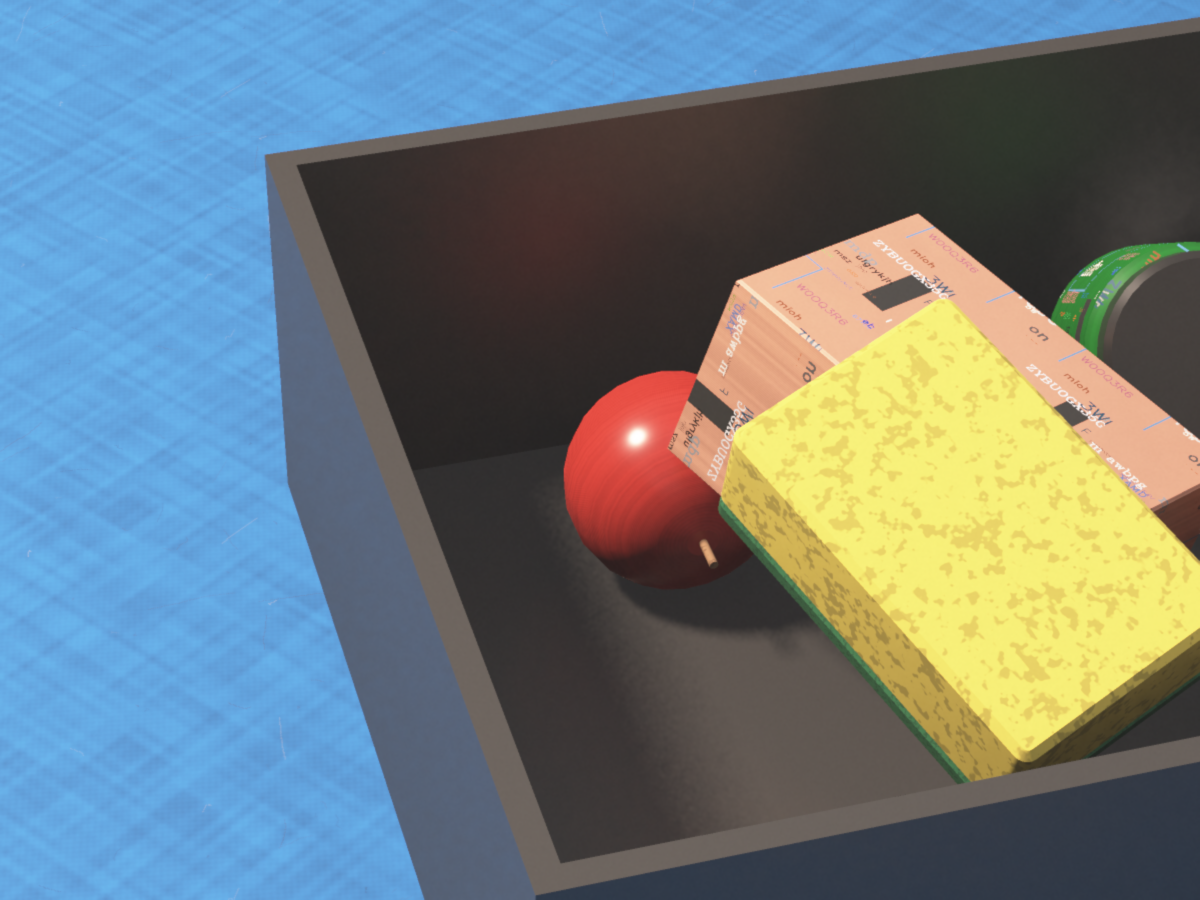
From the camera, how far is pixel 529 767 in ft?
2.905

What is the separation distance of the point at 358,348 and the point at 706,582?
0.144 metres

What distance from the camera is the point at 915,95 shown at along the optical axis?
954 millimetres

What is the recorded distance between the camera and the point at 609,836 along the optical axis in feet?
2.837

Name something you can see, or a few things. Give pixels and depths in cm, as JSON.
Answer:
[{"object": "sponge", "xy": [968, 551], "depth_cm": 76.2}]

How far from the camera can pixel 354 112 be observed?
1154 millimetres

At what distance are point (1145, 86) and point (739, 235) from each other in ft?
0.433

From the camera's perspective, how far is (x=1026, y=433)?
78.0 cm

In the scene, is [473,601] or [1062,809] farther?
[473,601]

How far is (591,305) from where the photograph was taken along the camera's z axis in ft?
3.177

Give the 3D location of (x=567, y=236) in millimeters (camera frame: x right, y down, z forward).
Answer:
(-10, -63, 950)

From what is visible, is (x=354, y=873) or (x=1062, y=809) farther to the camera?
(x=354, y=873)

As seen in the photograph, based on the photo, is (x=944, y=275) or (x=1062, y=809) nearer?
(x=1062, y=809)

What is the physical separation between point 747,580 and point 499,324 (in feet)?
0.351

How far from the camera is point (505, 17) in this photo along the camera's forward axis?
3.960 feet

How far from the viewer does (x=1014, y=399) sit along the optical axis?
30.89 inches

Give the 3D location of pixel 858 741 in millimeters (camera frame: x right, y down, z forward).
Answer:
(72, 81, 894)

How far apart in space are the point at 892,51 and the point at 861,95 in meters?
0.246
